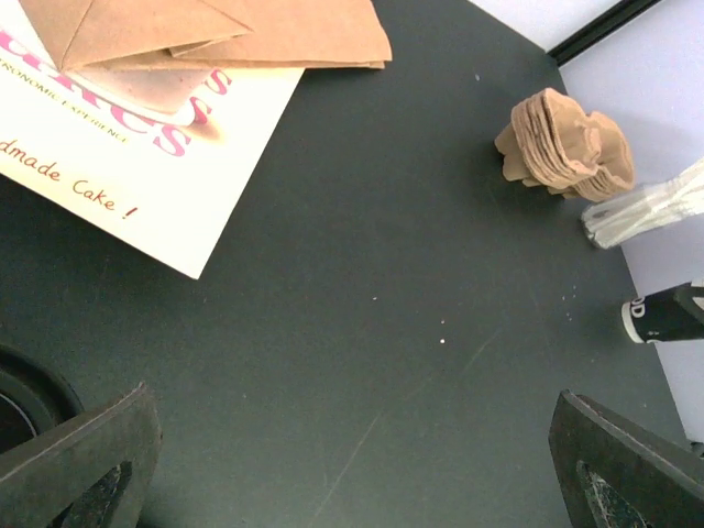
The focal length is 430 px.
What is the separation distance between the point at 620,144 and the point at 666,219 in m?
0.119

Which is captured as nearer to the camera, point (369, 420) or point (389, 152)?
point (369, 420)

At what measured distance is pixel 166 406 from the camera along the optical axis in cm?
22.6

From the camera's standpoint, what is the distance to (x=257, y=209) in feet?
0.977

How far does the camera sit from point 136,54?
0.250 m

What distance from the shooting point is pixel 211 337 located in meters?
0.252

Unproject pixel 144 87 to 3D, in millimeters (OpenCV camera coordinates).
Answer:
(-122, -105, 249)

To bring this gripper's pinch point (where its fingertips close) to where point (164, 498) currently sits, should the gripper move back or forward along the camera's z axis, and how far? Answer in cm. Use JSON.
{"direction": "forward", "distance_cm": 11.8}

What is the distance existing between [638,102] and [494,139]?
39.8 centimetres

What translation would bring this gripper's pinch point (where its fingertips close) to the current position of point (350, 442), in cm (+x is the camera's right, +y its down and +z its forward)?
(-0.3, 8.5, 19.3)

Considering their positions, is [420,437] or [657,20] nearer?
[420,437]

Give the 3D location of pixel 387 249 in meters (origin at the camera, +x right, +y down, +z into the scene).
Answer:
(0.029, -0.015, 0.366)

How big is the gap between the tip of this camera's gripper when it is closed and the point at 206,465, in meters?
0.172

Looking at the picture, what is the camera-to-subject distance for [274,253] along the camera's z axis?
11.64 inches

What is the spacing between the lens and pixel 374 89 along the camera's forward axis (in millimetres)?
422

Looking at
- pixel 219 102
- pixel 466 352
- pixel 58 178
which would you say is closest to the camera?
pixel 58 178

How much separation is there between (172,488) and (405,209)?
0.281m

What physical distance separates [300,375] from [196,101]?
7.35 inches

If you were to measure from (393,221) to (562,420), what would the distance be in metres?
0.300

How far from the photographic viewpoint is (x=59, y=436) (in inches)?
2.70

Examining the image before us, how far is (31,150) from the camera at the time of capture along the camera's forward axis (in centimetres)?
19.8

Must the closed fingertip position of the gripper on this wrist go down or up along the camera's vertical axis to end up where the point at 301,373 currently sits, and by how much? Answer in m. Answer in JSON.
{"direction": "down", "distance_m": 0.037}

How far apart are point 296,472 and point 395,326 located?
13.4 cm

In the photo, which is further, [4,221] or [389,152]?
[389,152]

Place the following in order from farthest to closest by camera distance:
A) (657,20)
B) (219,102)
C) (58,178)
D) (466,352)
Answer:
1. (657,20)
2. (466,352)
3. (219,102)
4. (58,178)

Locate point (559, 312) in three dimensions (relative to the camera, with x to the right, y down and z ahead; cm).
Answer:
(24.9, 5.6, 51.9)

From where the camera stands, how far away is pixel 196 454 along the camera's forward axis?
0.228m
